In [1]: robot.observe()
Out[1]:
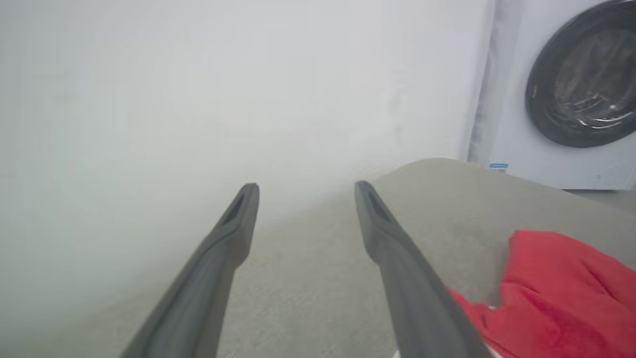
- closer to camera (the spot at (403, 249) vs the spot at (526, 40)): The spot at (403, 249)
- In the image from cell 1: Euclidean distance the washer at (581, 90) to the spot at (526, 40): 27.4 centimetres
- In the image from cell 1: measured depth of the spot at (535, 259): 23.8 centimetres
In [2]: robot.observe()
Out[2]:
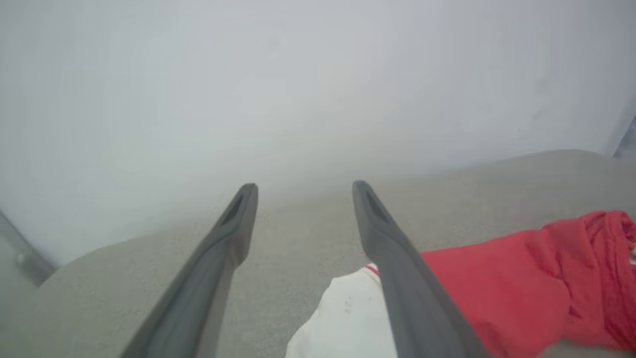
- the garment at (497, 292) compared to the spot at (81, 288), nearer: The garment at (497, 292)
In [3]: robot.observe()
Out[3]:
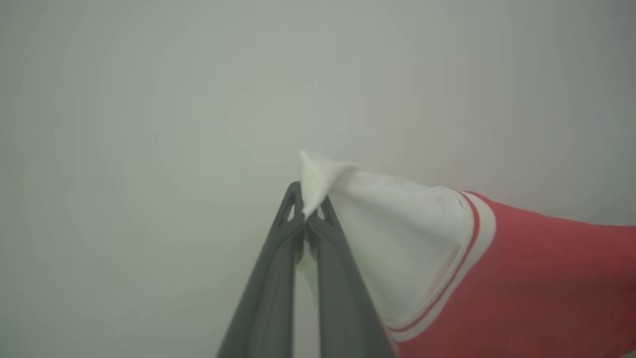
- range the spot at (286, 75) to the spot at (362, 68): 7.6 centimetres
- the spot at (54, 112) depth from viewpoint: 23.5 centimetres
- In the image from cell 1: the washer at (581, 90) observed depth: 79.8 centimetres
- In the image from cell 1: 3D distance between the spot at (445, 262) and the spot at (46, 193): 58.3 centimetres
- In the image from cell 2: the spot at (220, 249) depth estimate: 7.4 centimetres
